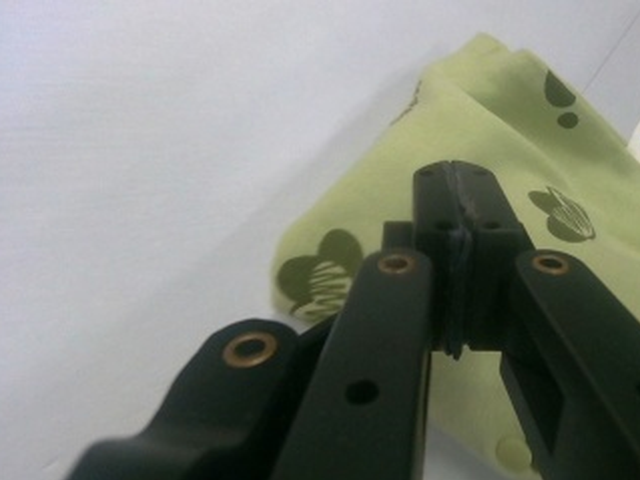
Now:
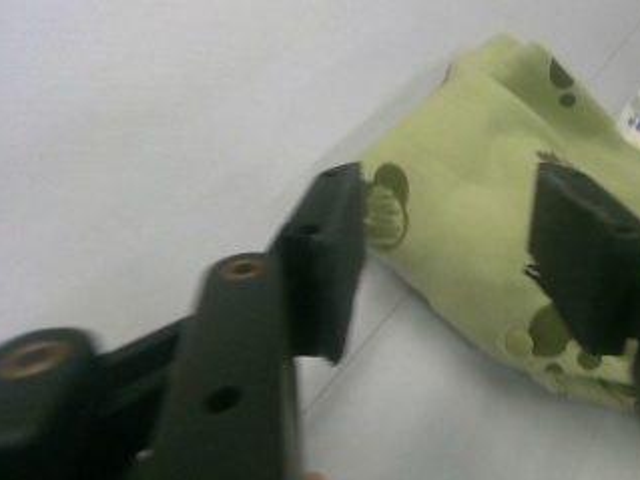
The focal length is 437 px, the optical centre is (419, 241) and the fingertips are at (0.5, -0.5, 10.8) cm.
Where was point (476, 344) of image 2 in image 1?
[471, 453]
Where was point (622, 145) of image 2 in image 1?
[636, 171]
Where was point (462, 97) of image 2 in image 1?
[433, 129]
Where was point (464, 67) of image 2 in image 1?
[437, 85]
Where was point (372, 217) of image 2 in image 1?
[317, 302]
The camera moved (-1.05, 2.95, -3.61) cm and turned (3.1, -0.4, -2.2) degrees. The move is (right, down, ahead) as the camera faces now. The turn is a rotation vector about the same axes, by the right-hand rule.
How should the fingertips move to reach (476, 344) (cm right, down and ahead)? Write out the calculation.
In image 1: (471, 453)
Lens distortion: small
With the camera's turn undone = (471, 453) rotated by (-3.1, 0.4, 2.2) degrees = (467, 485)
Parallax in y = 485 − 344 = 141 px
Pixels from centre = 485 − 241 = 244 px
Depth = (focal length × move down − pixels from centre × move ahead) / parallax = (437 × 2.95 − 244 × (-3.61)) / 141 = (1289.15 − (-880.84)) / 141 = 2169.99 / 141 = 15.4 cm
Right of the camera = (x − centre x) × depth / focal length = (476 − 419) × 15.4 / 437 = 2.0 cm
Down from the camera = (y − centre y) × depth / focal length = (344 − 241) × 15.4 / 437 = 3.6 cm
From the fingertips = (right, down, depth) − fingertips = (2.0, 3.6, 15.4) − (0.5, -0.5, 10.8) = (1.5, 4.1, 4.6) cm
Would the fingertips close on that exact spot? no
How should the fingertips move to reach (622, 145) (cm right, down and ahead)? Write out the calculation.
In image 1: (636, 171)
Lens distortion: small
With the camera's turn undone = (636, 171) rotated by (-3.1, 0.4, 2.2) degrees = (640, 203)
Parallax in y = 203 − 145 = 58 px
Pixels from centre = 203 − 241 = -38 px
Depth = (focal length × move down − pixels from centre × move ahead) / parallax = (437 × 2.95 − (-38) × (-3.61)) / 58 = (1289.15 − 137.18) / 58 = 1151.97 / 58 = 19.9 cm
Right of the camera = (x − centre x) × depth / focal length = (622 − 419) × 19.9 / 437 = 9.2 cm
Down from the camera = (y − centre y) × depth / focal length = (145 − 241) × 19.9 / 437 = -4.4 cm
From the fingertips = (right, down, depth) − fingertips = (9.2, -4.4, 19.9) − (0.5, -0.5, 10.8) = (8.7, -3.9, 9.1) cm
Would the fingertips close on that exact spot? no
